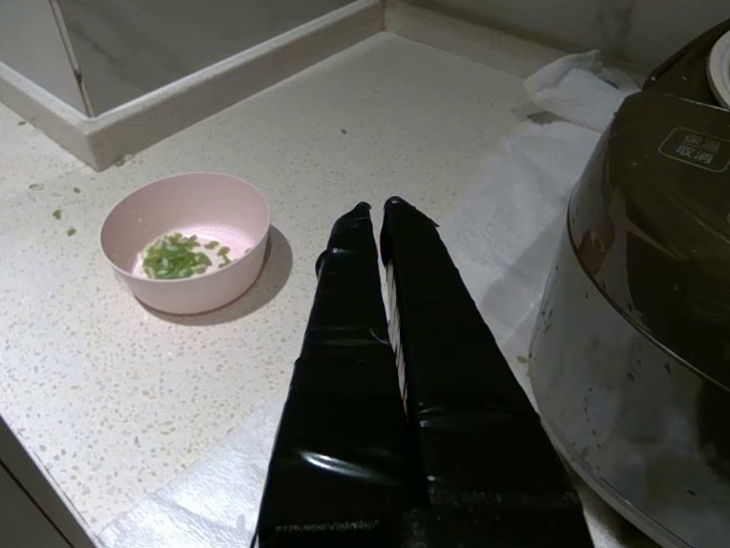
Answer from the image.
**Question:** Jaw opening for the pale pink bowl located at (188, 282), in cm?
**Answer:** 11.6 cm

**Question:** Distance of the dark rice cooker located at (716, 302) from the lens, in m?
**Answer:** 0.176 m

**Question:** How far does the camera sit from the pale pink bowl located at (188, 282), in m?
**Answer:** 0.378 m

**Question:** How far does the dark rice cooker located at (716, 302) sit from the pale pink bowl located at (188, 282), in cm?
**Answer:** 28.8 cm

